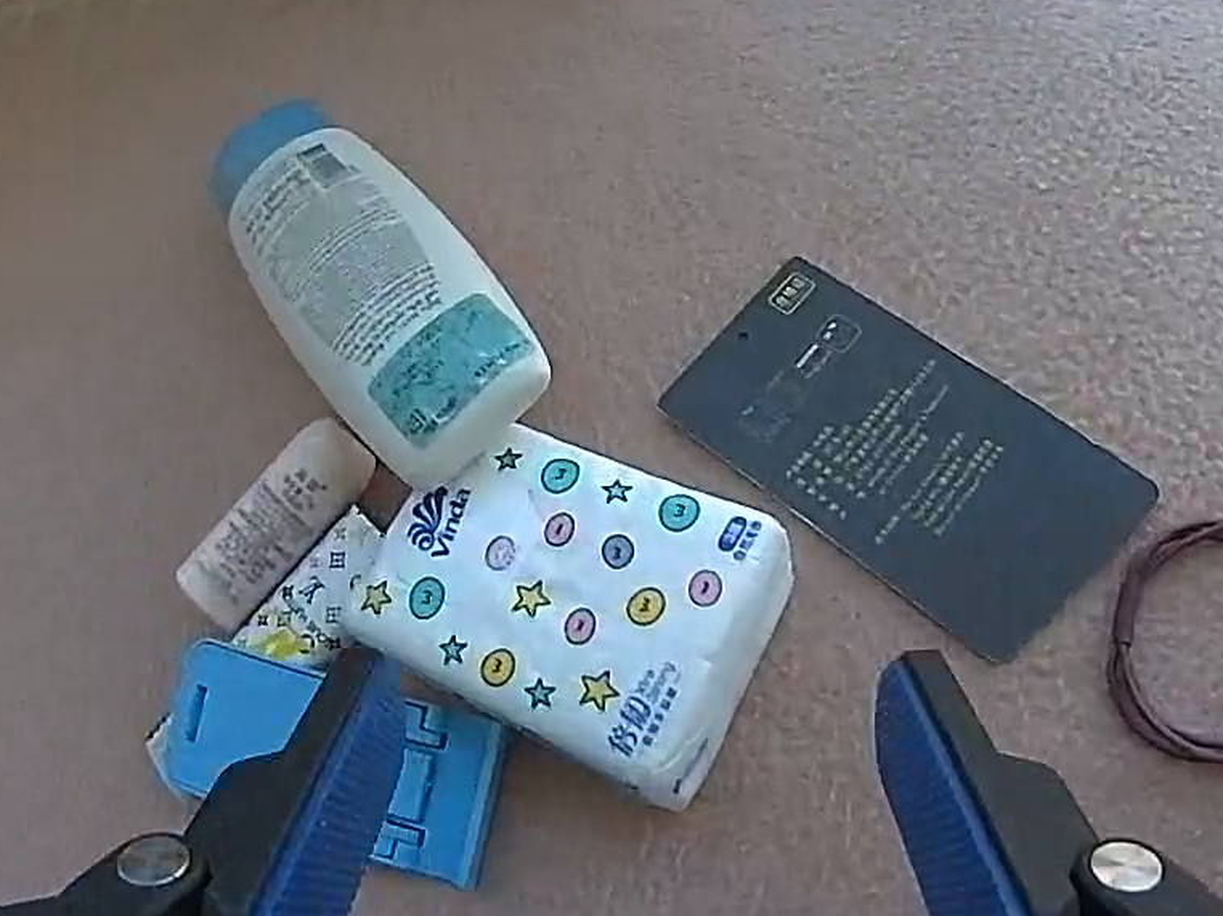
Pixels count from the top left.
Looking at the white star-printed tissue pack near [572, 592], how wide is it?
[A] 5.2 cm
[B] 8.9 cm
[A] 5.2 cm
